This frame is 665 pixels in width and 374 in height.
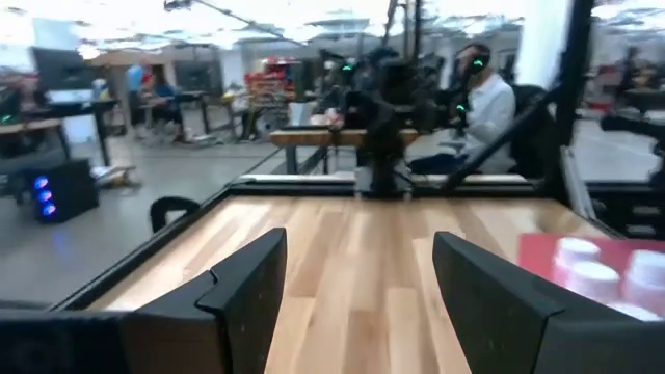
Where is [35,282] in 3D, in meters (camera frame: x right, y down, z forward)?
(-1.896, 0.586, 2.112)

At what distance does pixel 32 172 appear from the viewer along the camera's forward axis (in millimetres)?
2880

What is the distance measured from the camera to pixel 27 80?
11.150 feet

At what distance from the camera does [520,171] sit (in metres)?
0.802

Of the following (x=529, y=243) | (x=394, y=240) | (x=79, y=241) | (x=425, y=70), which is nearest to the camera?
(x=529, y=243)

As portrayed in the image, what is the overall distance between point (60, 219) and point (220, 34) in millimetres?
3087

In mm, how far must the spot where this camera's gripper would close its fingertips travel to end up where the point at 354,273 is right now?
368

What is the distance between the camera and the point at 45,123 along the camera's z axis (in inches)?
134.26

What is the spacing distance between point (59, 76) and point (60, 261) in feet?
7.875

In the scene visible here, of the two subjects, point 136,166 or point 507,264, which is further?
point 136,166

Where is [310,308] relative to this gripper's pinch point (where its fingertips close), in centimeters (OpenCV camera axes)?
(-3.9, 12.0, 28.6)

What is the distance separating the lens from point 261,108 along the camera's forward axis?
194.04 inches

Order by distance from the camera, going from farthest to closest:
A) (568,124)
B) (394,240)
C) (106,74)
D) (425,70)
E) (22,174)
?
(106,74) → (22,174) → (568,124) → (425,70) → (394,240)

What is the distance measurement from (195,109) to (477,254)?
212.63 inches

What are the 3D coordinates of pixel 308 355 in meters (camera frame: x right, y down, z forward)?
(-0.026, 0.162, 0.326)

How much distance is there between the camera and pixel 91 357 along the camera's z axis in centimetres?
3.6

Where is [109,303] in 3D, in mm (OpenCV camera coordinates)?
(-280, 142, 414)

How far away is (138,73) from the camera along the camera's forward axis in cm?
461.8

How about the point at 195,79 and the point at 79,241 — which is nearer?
the point at 79,241

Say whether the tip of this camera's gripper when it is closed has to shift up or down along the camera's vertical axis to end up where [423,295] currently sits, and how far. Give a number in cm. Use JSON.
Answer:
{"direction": "down", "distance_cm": 11.1}

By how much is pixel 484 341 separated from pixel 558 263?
370mm

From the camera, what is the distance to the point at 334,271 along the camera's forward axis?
0.472 meters

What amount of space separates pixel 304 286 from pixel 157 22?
5.345 m

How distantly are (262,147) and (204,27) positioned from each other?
182.3cm

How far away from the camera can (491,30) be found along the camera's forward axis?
149.43 inches

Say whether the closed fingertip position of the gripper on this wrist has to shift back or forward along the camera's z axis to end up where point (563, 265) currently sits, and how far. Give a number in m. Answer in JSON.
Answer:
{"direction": "forward", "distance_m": 0.259}

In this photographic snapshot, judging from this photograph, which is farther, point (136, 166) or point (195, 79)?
point (195, 79)
